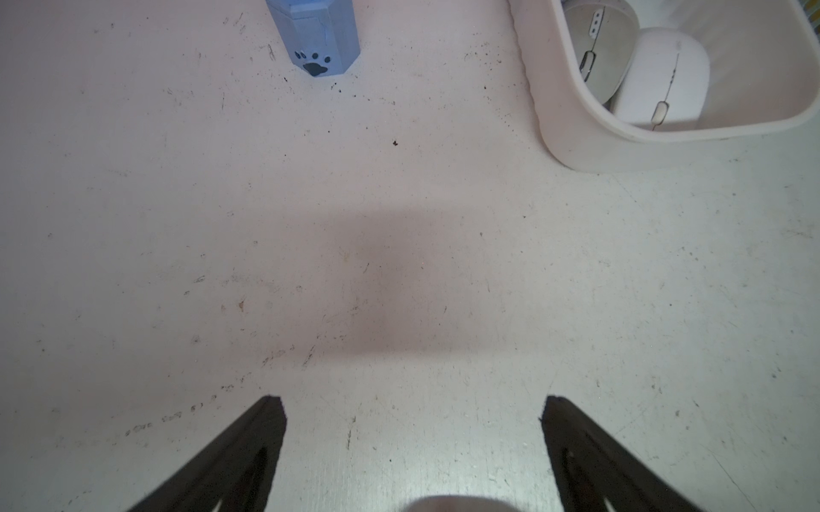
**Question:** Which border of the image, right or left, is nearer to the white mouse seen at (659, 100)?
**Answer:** right

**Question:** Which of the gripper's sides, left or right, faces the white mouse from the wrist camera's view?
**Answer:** right

